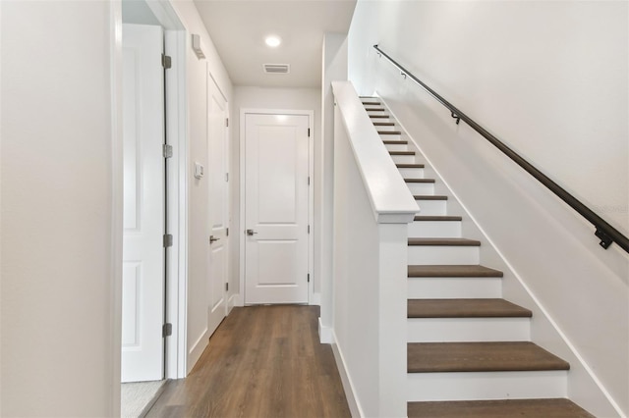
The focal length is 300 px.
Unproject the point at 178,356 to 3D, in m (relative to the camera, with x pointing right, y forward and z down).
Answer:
(-0.91, 2.02, 0.99)

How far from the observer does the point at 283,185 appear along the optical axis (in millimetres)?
3715

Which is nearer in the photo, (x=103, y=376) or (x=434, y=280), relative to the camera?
(x=103, y=376)

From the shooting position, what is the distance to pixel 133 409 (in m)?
1.71

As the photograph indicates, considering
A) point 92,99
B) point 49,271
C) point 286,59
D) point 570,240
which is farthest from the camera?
point 286,59

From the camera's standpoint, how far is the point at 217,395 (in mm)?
1847

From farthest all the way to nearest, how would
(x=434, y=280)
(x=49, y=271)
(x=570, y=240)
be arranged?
1. (x=434, y=280)
2. (x=570, y=240)
3. (x=49, y=271)

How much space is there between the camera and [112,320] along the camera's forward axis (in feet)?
3.91

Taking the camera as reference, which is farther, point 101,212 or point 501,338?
point 501,338

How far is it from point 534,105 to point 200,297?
8.29ft

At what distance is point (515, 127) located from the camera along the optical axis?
179 cm

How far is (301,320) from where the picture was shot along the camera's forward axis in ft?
10.4

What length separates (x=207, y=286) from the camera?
2.59 m

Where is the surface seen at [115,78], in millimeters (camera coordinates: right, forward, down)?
(-779, 1186, -514)

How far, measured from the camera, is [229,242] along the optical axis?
11.5 feet

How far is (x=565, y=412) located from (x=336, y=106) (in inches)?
85.6

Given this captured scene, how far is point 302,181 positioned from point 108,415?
2.88 metres

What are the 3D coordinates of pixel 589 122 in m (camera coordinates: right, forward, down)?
(1.21, 1.33, -0.38)

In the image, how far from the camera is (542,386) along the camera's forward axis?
1.42m

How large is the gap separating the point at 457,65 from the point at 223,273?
2.88 metres

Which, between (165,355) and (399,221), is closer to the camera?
(399,221)

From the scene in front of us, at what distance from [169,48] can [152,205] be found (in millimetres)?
1050

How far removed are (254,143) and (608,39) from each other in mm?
3137
